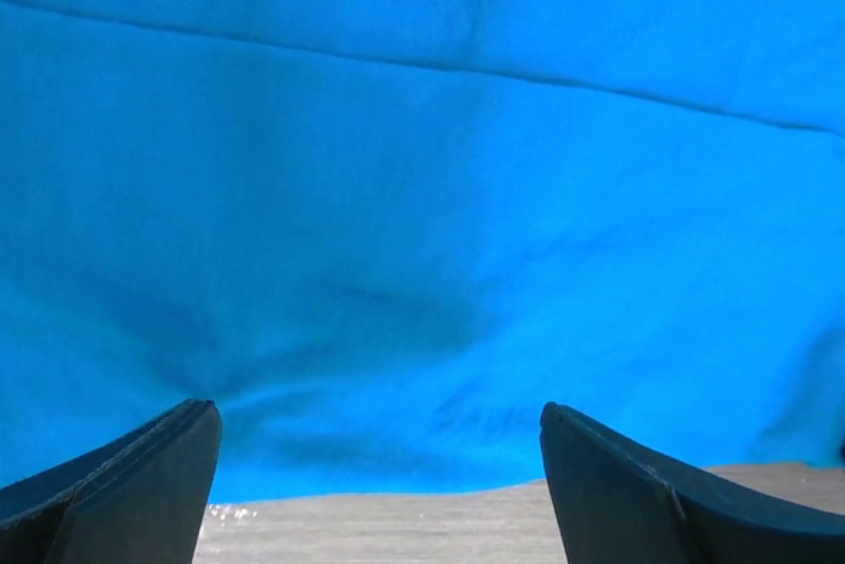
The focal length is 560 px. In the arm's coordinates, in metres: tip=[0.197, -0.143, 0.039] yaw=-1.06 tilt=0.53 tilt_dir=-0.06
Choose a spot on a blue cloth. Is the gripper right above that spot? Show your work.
Blue cloth: pixel (381, 227)
Going straight down, the gripper lands at: (353, 370)
Offset right in the image ≈ 0.008 m
Offset up in the image ≈ 0.043 m
Image right, in the arm's axes = (cos(yaw), sin(yaw)) = (cos(-1.06), sin(-1.06)) = (0.489, -0.872)
Image up, in the arm's axes = (-sin(yaw), cos(yaw)) = (0.872, 0.489)
Move = offset right · image right + offset up · image up = 0.008 · (0.489, -0.872) + 0.043 · (0.872, 0.489) = (0.041, 0.014) m
Goal = tip + move = (0.197, -0.143) + (0.041, 0.014) = (0.238, -0.129) m
Length of the move = √(0.041² + 0.014²) = 0.043 m
Lined up (within 0.02 m)? 0.043 ≥ 0.02, so no
